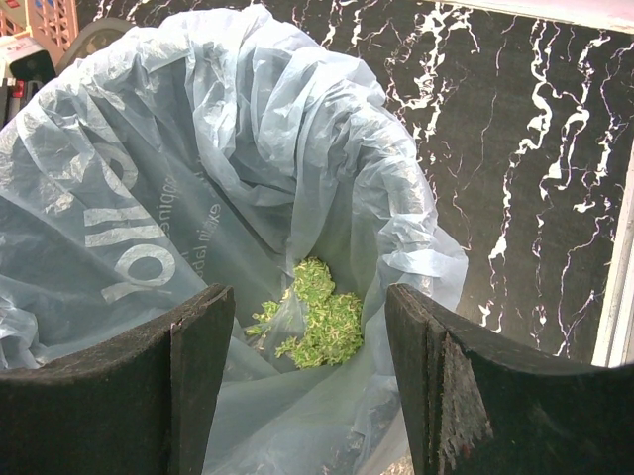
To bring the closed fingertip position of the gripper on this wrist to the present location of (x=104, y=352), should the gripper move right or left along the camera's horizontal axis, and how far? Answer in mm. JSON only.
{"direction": "left", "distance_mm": 39}

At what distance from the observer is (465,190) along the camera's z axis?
0.441 m

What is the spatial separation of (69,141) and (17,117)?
0.024 metres

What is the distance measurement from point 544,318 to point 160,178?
38.6 cm

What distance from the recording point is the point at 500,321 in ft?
1.323

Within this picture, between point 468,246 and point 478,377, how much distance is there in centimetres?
38.6

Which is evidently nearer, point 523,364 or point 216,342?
point 523,364

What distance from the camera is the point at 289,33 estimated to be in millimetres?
183

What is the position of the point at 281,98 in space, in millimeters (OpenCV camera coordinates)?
(-17, -69, 188)

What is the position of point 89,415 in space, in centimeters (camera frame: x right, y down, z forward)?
(-4.2, 3.2, 7.0)

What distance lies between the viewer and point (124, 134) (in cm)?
21.9

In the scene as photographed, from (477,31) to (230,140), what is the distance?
1.407ft

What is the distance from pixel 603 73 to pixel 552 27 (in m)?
0.084

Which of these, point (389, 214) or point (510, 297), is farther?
point (510, 297)

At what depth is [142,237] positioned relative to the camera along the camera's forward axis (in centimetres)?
25.2

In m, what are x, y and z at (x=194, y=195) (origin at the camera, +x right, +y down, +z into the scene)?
(-0.084, -0.031, 0.265)

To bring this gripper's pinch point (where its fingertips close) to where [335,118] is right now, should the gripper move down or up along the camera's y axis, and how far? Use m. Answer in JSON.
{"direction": "up", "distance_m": 0.074}

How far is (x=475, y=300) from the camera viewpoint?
41.2 cm

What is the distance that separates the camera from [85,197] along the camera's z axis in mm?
218

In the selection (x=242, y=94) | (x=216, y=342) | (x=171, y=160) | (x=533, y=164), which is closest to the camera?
(x=216, y=342)

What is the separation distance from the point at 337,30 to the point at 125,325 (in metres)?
0.444

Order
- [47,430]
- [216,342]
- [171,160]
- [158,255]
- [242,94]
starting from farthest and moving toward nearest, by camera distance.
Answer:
[158,255], [171,160], [242,94], [216,342], [47,430]

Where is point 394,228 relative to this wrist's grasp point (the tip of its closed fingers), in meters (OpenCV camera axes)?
(0.040, -0.022, 0.012)

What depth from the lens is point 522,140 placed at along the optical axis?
44.6 cm

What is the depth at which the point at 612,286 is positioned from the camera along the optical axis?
15.79 inches

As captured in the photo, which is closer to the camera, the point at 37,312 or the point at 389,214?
the point at 389,214

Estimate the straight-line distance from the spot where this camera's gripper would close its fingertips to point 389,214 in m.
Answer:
0.055
